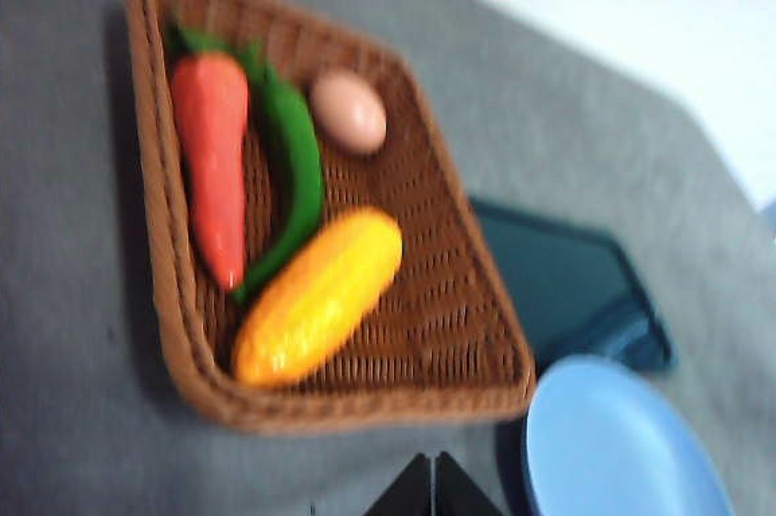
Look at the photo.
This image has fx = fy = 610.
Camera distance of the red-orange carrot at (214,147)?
31.9 centimeters
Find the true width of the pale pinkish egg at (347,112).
6.3 centimeters
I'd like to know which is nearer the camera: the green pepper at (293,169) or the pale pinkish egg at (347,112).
the green pepper
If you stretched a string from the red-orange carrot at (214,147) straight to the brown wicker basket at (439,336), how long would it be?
16.3 centimeters
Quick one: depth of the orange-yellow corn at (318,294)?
29.3 centimeters
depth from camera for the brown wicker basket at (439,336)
37.2 centimeters
